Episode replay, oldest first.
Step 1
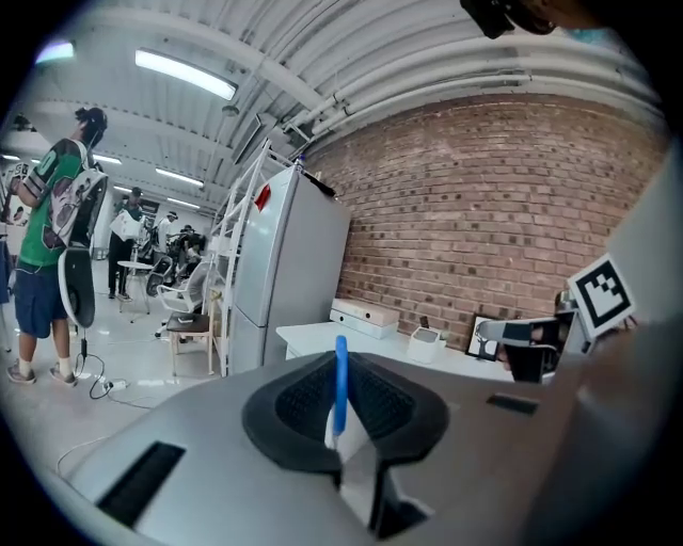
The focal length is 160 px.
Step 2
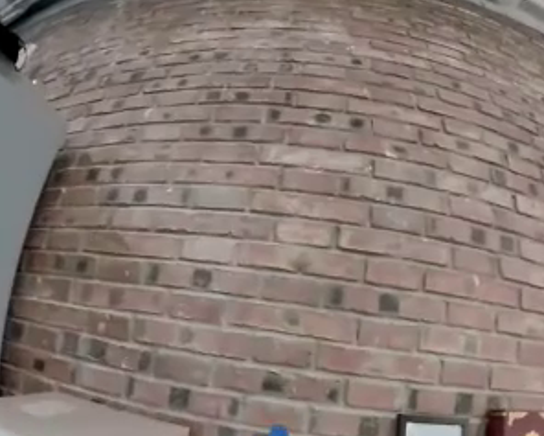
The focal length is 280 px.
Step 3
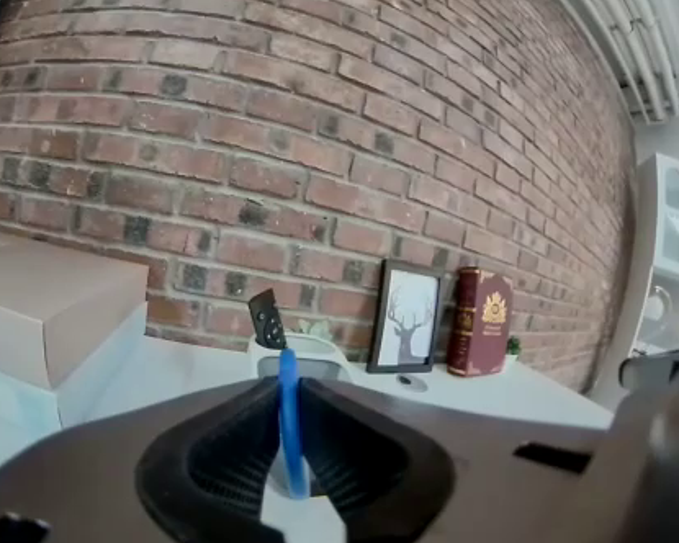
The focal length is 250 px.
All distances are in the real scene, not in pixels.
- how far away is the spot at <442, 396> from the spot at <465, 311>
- 18.5 centimeters
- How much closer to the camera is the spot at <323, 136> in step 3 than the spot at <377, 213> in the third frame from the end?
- 72.7 centimeters
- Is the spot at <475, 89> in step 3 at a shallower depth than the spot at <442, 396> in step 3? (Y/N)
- N
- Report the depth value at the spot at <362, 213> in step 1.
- 119.0 centimeters
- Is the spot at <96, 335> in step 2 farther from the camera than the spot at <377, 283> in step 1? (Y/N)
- N
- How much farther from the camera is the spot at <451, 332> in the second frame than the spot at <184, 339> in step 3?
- 10.6 centimeters
